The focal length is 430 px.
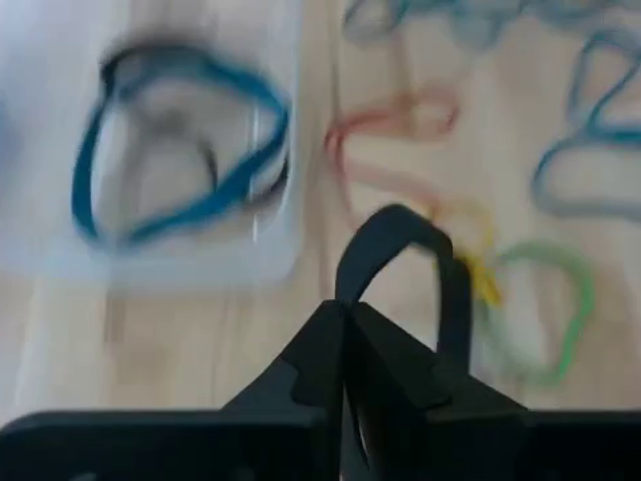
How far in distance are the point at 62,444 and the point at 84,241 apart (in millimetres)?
236

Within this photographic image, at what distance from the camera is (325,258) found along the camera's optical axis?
0.744ft

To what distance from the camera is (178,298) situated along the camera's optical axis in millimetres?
225

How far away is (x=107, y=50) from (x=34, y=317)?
0.185m

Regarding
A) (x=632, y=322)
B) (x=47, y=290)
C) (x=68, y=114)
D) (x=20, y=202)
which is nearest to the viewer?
(x=632, y=322)

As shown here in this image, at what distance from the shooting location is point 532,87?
0.834ft

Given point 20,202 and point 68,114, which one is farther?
point 68,114

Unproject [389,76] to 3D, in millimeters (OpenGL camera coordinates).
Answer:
(42, 99, -265)

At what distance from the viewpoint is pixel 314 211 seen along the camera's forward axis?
23.7 centimetres

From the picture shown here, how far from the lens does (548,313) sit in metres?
0.208

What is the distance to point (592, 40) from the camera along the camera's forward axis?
26.2 cm

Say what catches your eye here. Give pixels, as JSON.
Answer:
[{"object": "blue band", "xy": [176, 152]}]

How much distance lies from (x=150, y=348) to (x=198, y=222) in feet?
0.226

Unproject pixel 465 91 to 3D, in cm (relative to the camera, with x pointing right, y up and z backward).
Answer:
(8.5, 8.7, -25.7)

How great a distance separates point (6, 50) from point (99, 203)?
0.521ft

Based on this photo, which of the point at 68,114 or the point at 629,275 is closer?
the point at 629,275

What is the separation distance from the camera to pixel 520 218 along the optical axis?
226mm

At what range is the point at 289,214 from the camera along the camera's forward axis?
23.7cm
